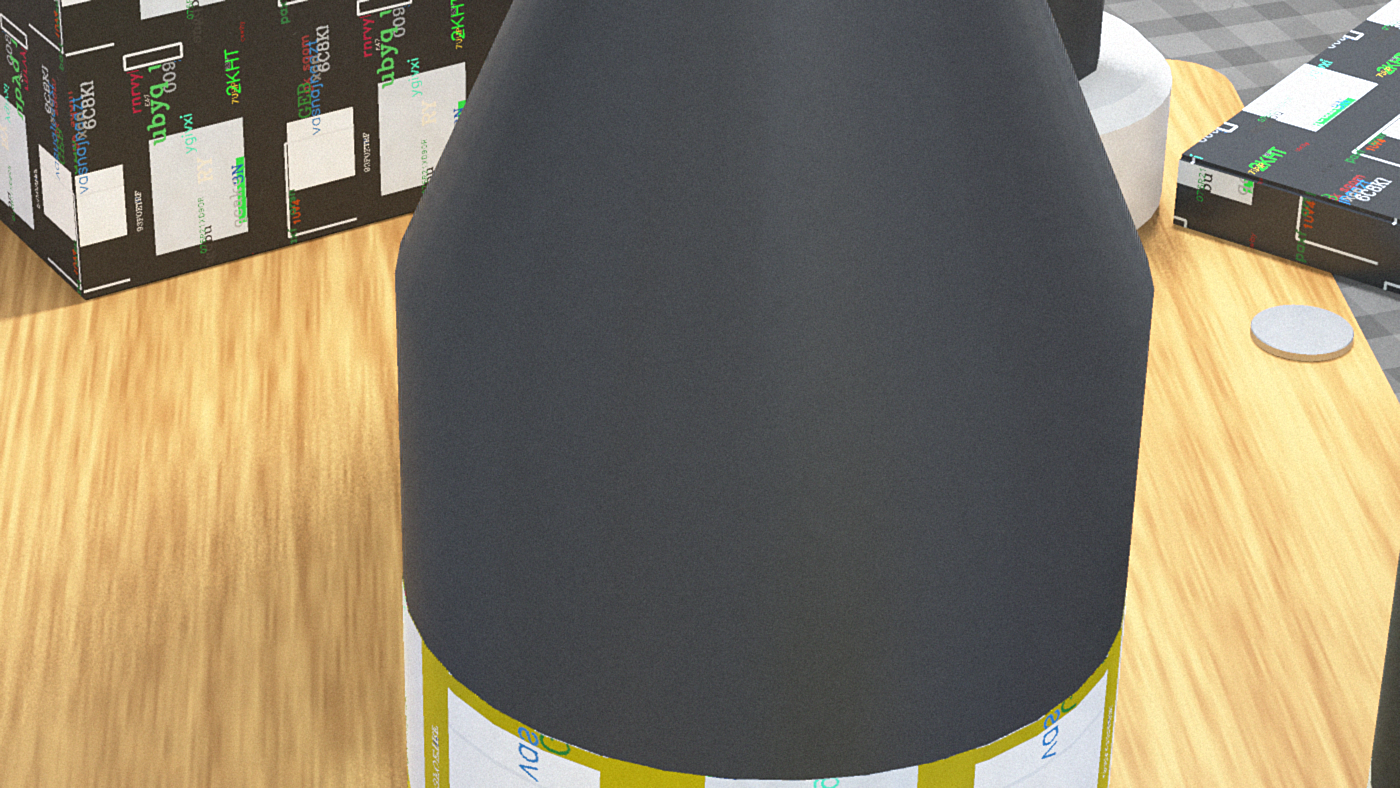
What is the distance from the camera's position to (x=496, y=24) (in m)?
0.766

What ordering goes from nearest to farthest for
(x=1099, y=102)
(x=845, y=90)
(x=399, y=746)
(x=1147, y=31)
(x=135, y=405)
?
(x=845, y=90) → (x=399, y=746) → (x=135, y=405) → (x=1099, y=102) → (x=1147, y=31)

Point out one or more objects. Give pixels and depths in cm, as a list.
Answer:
- coin (1301, 333): 73.2 cm

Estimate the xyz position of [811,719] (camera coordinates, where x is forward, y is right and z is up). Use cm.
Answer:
(33.9, 1.1, -3.1)

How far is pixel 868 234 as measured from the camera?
0.323m

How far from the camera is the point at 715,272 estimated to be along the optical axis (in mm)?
323

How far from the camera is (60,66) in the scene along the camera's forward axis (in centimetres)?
71.4

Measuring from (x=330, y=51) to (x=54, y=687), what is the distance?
7.13 inches

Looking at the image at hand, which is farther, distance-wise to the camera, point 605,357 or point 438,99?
point 438,99

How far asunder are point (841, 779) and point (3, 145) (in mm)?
450

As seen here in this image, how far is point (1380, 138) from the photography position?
78.0 cm

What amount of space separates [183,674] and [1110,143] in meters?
0.240

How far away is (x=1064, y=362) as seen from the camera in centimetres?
33.4

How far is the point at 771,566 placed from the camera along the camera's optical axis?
33.0 cm

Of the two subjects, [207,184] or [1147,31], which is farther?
[1147,31]

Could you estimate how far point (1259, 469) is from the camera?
688mm

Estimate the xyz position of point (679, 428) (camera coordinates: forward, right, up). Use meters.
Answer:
(0.325, -0.002, -0.003)

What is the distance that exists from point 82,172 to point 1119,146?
21.6 centimetres
